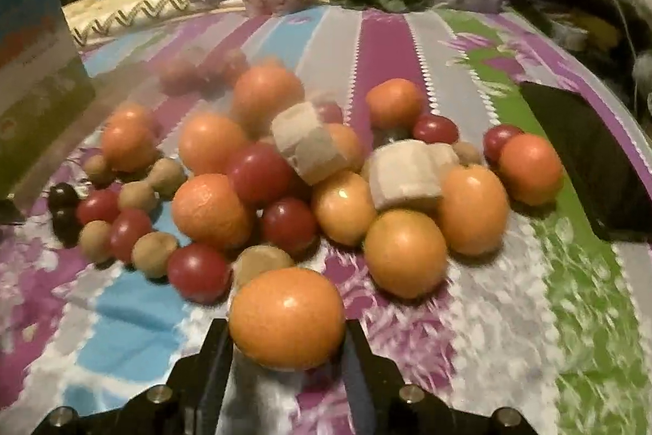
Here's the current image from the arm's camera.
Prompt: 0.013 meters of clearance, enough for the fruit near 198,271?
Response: No.

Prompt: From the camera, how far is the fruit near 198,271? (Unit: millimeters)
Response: 150 millimeters.

